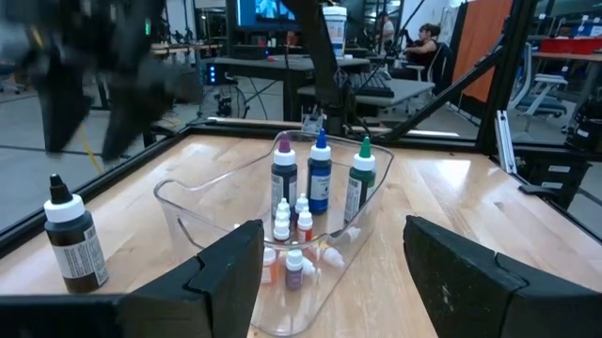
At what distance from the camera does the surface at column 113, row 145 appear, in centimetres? About 26.2cm.
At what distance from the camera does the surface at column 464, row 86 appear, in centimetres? About 68.4cm.
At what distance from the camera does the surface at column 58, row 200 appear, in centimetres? About 26.3cm.
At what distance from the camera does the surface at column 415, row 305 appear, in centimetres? About 29.3cm.
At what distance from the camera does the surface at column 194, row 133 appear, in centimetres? About 76.4cm.
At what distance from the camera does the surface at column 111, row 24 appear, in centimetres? About 25.3cm.
